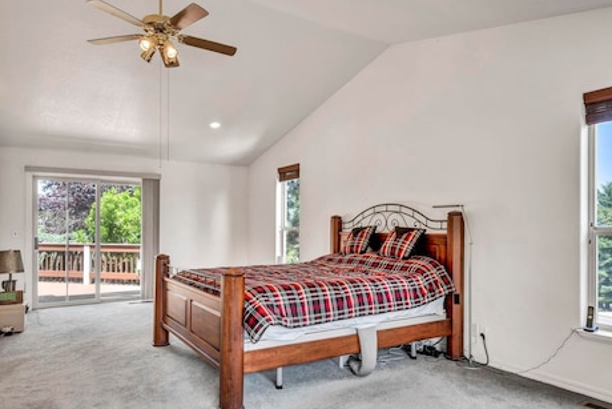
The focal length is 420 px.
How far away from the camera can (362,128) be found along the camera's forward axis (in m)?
5.21

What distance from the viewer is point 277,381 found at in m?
3.11

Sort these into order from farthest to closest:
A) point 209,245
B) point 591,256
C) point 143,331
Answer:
point 209,245 → point 143,331 → point 591,256

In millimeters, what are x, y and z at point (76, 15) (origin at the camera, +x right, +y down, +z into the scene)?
(-1887, -1544, 3456)

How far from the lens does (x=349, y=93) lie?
5422 mm

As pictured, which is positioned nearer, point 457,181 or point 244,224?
point 457,181

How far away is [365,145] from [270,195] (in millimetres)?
2330

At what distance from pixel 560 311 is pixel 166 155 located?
5.67 m

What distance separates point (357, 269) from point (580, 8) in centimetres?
265

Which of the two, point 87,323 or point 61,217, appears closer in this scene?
point 87,323

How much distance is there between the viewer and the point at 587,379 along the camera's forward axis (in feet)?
10.2

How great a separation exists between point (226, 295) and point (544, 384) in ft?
8.42

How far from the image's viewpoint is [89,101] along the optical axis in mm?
4801

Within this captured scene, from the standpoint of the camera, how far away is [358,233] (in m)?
4.81

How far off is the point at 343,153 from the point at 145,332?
322 cm

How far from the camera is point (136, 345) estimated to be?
4.13 metres

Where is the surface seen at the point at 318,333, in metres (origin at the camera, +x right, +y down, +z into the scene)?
(0.09, 0.98, 3.14)

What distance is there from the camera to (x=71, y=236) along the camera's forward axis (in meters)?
6.25

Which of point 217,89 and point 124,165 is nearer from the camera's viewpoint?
point 217,89

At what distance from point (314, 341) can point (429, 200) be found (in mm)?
2040

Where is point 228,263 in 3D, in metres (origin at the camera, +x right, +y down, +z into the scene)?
(-1.41, 1.06, 7.49)

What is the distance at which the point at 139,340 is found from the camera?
4328 millimetres

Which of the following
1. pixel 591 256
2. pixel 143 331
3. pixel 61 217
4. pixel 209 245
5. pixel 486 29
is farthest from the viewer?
pixel 209 245
